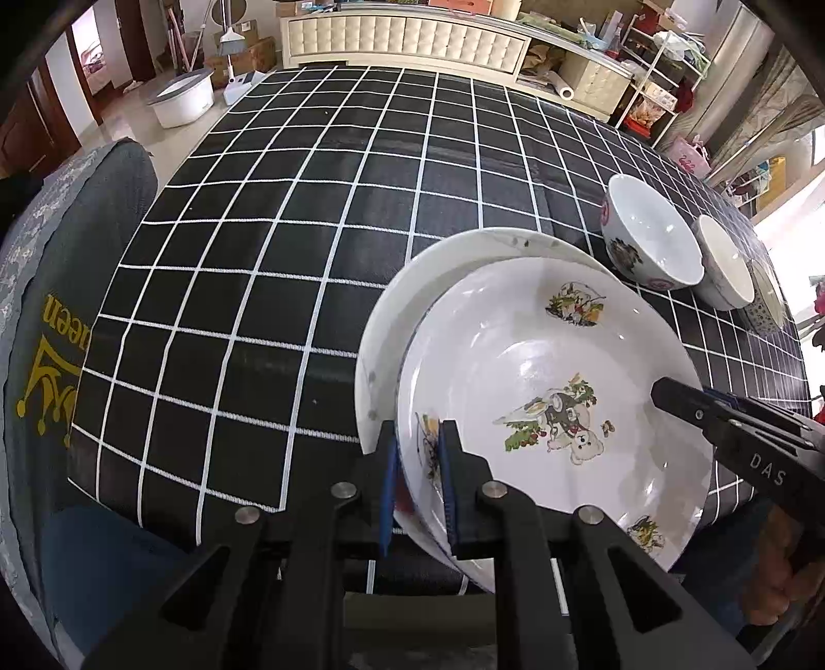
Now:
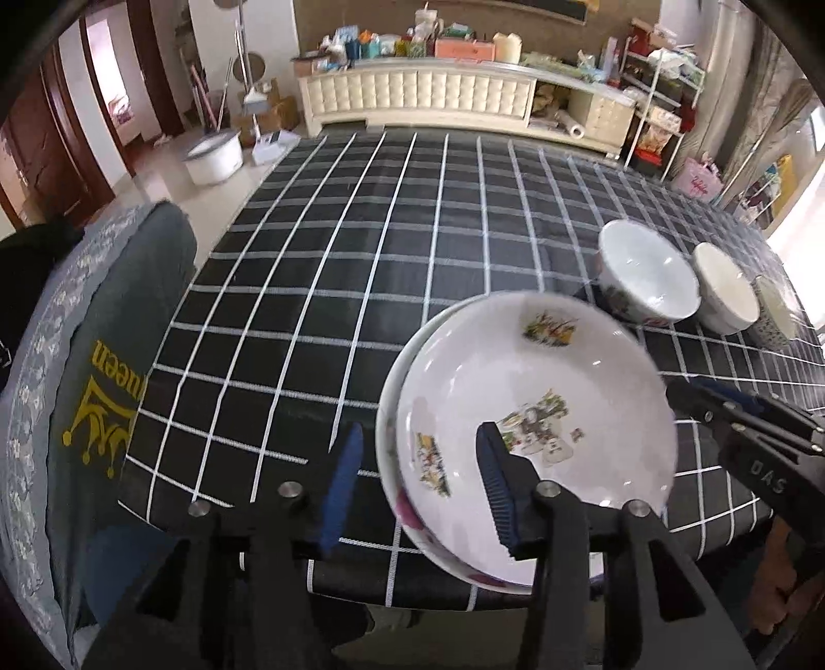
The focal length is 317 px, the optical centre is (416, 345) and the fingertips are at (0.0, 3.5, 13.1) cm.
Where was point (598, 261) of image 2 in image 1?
[602, 212]
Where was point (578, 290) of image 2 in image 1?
[578, 239]
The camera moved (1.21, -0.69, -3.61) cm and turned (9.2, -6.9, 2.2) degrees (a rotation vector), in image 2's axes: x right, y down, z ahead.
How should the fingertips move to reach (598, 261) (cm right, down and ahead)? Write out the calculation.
Same point in image 1: (602, 212)
Lens distortion: too large to triangulate
Depth ≈ 23.5 cm
Right of the camera ≈ 15.7 cm
Down from the camera ≈ -7.3 cm
Offset = (right, down, depth) - fingertips = (15.7, -7.3, 23.5) - (0.0, 3.5, 13.1) = (15.7, -10.8, 10.4) cm
Between the fingers? no
